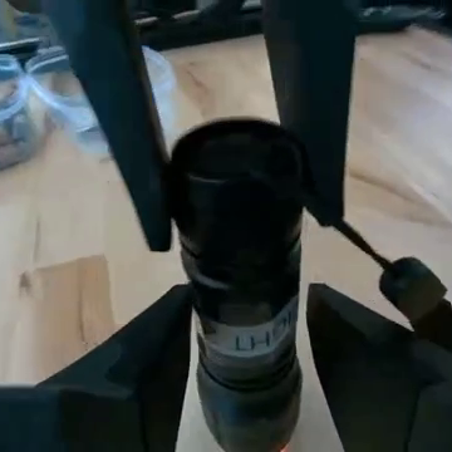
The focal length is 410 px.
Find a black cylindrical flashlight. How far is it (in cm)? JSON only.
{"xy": [236, 163], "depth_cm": 8.0}
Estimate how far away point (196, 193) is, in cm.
7.9
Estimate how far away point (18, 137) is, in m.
0.31
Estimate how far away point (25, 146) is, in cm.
31.7
